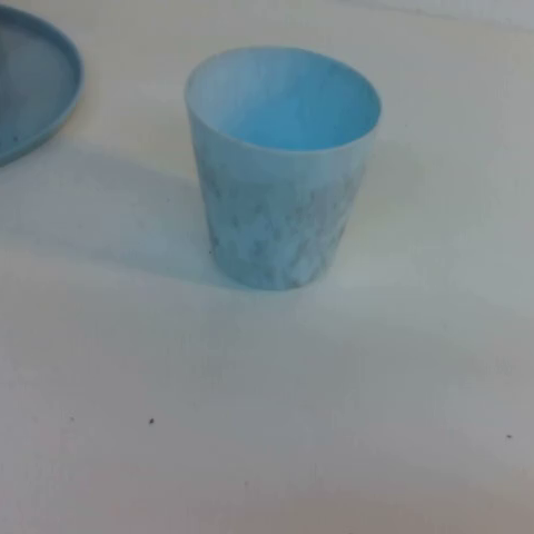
**Looking at the light blue cup, how wide is it? I need it in cm. Digits only.**
7

**Report the depth value at the light blue cup. I need it in cm. Digits only.**
24

**How long is the light blue cup in reality? I need it in cm. Digits only.**
10

